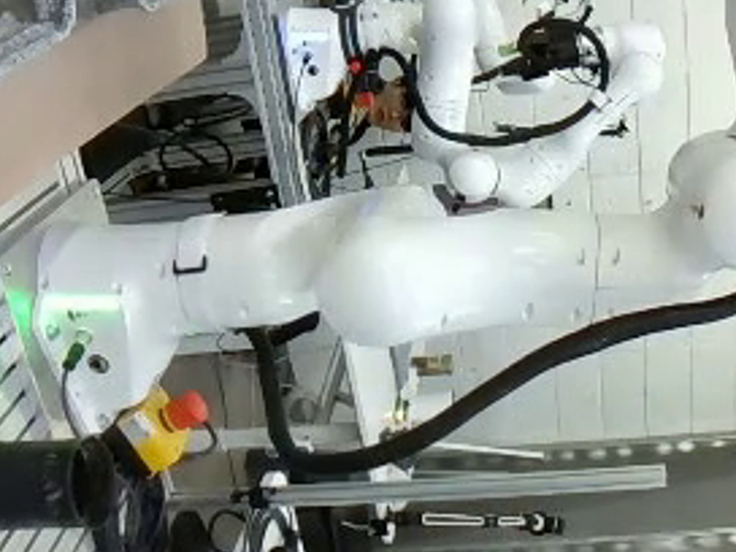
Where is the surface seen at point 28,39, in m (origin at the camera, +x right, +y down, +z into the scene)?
(-0.201, -0.141, 0.547)

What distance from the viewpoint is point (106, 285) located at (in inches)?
35.83

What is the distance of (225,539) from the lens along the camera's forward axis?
1245 millimetres

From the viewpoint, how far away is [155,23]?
2.978 ft

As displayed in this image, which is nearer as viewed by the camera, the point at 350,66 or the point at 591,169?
the point at 350,66

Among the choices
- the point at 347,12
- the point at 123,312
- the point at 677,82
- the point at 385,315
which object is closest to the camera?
the point at 385,315

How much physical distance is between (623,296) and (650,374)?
314.6 cm

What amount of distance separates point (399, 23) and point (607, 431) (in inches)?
94.77

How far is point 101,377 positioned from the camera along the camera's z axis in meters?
0.956

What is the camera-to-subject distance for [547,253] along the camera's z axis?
0.842 m

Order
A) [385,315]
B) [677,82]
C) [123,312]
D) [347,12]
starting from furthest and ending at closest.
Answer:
[677,82], [347,12], [123,312], [385,315]

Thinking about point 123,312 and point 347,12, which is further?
point 347,12

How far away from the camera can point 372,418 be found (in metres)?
2.221

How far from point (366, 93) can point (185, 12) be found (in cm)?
137.4

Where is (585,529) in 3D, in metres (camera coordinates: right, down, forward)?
(0.823, 0.957, 3.581)

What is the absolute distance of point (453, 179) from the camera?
1.983 m

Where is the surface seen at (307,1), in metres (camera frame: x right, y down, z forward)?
(-0.140, -0.616, 2.150)

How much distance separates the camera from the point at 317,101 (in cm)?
208.4

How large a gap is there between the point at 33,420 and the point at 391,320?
0.367 meters

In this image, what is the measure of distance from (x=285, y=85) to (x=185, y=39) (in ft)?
3.067

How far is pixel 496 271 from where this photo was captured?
2.765 feet

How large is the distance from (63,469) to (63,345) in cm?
13.8
